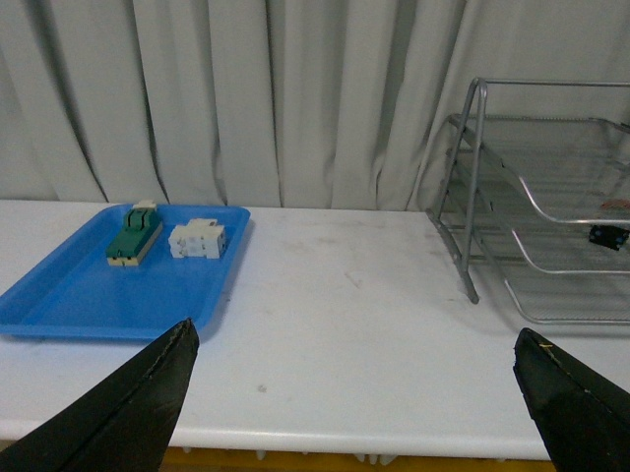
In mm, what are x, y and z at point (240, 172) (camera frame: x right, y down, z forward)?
(-138, -129, 731)

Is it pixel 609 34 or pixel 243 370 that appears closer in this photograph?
pixel 243 370

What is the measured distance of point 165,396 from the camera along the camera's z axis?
0.084m

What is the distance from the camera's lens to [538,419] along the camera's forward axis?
8.9cm

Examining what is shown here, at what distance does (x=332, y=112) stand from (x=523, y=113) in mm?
313

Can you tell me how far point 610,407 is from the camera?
0.071 m

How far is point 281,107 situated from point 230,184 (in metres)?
0.176

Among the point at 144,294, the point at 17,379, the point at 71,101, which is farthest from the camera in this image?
the point at 71,101

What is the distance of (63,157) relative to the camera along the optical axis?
71.9cm

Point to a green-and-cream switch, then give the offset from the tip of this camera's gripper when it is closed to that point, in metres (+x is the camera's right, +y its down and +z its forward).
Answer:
(134, 236), offset (-0.289, -0.030, 0.506)

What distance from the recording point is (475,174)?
1.740 feet

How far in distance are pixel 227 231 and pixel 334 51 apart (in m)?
0.340

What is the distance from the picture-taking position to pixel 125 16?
59.2 cm

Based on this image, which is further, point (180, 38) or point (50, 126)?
point (50, 126)

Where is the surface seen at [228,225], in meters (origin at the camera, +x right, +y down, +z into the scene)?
(-0.151, -0.028, 0.691)

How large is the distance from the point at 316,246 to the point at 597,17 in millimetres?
538

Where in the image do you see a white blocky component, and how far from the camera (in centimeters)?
[198, 240], 60.0 centimeters

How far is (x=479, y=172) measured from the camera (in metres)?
0.531

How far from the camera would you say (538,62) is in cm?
60.4
